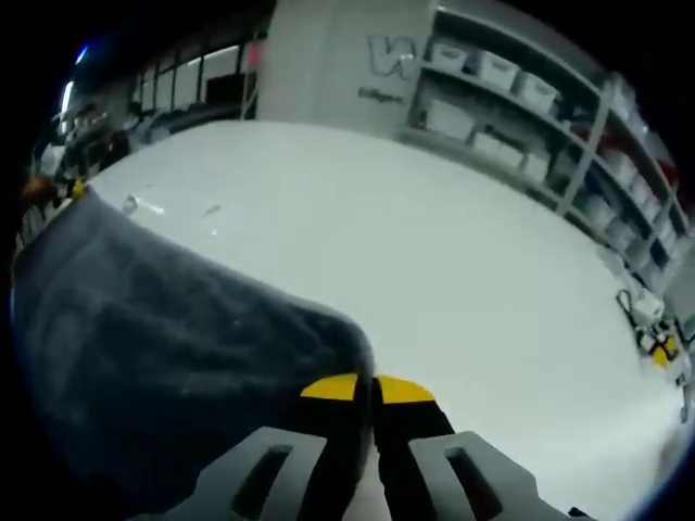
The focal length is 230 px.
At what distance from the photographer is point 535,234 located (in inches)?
13.52

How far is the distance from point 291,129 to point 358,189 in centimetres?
44.1

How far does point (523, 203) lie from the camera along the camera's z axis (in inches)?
19.17

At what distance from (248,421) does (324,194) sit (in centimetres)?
25.1

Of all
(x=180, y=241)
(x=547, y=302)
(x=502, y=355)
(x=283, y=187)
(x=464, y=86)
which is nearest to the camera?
(x=502, y=355)

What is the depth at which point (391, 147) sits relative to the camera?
0.55m

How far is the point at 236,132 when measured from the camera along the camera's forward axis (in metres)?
0.50

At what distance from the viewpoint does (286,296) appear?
5.98 inches

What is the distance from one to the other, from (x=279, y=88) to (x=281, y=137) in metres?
2.16

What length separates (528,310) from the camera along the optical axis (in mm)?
189

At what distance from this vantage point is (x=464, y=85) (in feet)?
4.75

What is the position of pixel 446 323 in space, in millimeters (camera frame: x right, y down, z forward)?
(64, 41, 163)

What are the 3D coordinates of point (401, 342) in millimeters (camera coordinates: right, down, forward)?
(26, 48, 145)

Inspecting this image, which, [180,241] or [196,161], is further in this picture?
[196,161]

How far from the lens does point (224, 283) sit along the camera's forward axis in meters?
0.15

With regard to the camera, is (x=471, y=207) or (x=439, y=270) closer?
(x=439, y=270)

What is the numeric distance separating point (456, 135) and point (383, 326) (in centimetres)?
198.8
